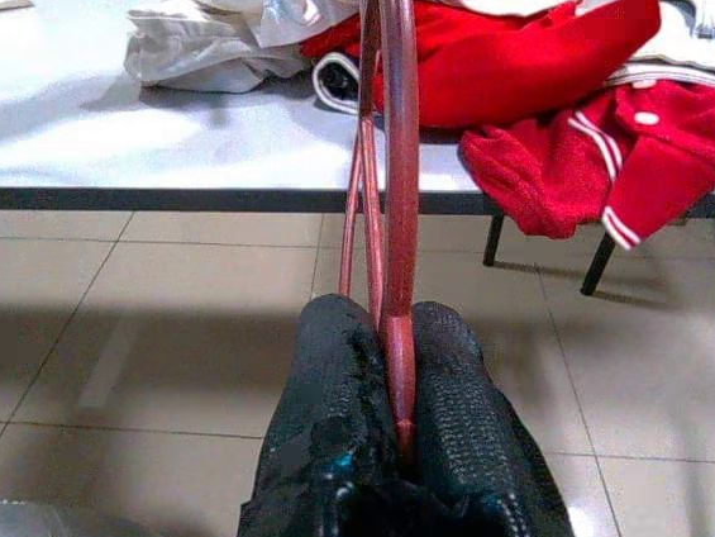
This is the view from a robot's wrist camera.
<question>Pixel (710, 340): less than 260 centimetres from camera? Answer yes or no.</question>
<answer>yes</answer>
<question>Would you say pixel (37, 364) lies more than 51 centimetres from where the camera is? Answer yes or no.</question>
<answer>yes</answer>
<question>How far away does pixel (392, 36) sit from the point where this was shot?</question>
<answer>7 centimetres</answer>
<question>How much distance separates the camera from pixel (17, 183)?</question>
<answer>29 centimetres</answer>
<question>Which is nearer to us in this shot, pixel (486, 424) or pixel (605, 158)?</question>
<answer>pixel (486, 424)</answer>
<question>Not the pixel distance, the real one: how far is pixel (392, 36) from pixel (17, 183)?</question>
<answer>30 centimetres</answer>
<question>Pixel (608, 143) — depth?</question>
<answer>27 centimetres</answer>
